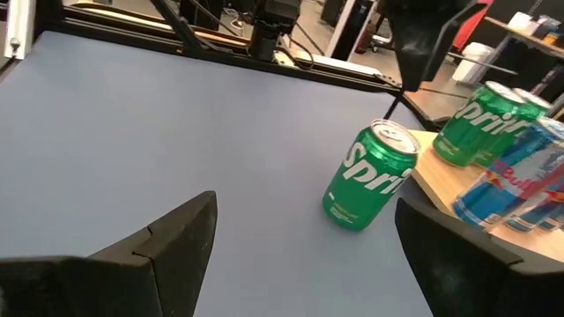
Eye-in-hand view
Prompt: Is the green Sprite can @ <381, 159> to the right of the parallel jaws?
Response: Yes.

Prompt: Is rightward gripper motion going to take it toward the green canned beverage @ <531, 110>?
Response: Yes.

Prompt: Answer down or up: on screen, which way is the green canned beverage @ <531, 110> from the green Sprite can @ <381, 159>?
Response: up

